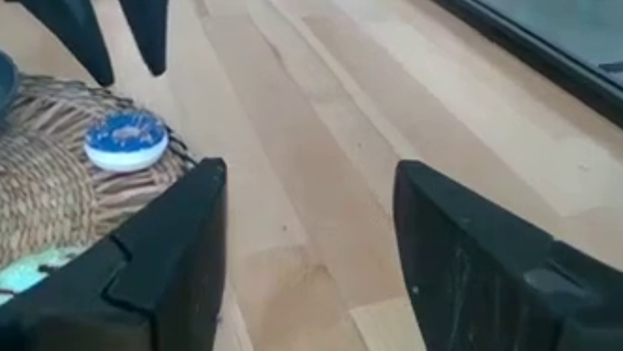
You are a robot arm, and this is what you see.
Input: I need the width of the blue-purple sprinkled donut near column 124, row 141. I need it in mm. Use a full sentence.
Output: Side to side, the width of the blue-purple sprinkled donut near column 124, row 141 is about 50 mm.
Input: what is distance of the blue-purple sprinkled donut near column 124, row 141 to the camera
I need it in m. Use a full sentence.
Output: The blue-purple sprinkled donut near column 124, row 141 sits 0.366 m from the camera.
